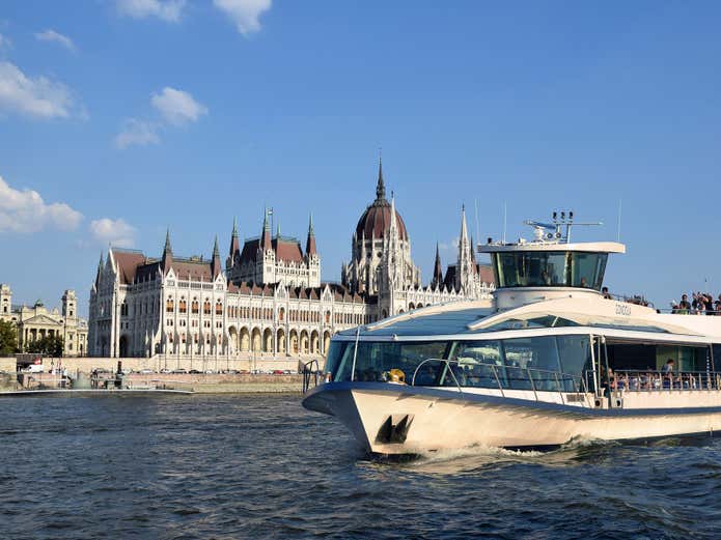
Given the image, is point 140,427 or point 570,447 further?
point 140,427

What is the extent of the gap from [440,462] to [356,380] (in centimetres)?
323

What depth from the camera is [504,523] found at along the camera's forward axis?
17.0 meters

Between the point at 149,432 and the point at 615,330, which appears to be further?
the point at 149,432

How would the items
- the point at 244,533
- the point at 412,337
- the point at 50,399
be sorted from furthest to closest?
the point at 50,399
the point at 412,337
the point at 244,533

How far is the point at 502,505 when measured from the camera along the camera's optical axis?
18463mm

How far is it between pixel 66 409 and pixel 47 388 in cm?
2839

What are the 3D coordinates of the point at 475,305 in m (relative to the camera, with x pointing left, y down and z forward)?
(-4.10, 1.26, 30.98)

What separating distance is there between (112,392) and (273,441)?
45.0 metres

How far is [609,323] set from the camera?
2849cm

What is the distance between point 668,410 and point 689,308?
29.6 ft

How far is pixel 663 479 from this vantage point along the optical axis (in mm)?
21766

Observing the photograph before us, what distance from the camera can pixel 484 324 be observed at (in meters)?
25.1

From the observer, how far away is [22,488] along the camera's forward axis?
22.0 metres

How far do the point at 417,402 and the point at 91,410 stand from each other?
34.2m

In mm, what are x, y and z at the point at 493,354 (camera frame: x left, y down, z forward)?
(-3683, 2360, 24159)

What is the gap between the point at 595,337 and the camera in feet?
87.8

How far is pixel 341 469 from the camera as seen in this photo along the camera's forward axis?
77.7ft

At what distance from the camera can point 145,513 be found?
18621mm

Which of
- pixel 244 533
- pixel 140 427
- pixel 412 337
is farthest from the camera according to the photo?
pixel 140 427

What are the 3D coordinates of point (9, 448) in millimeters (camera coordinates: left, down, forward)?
(12332, 6278, 30860)

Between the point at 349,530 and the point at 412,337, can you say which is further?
the point at 412,337

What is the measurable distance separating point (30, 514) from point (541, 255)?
18.2 metres
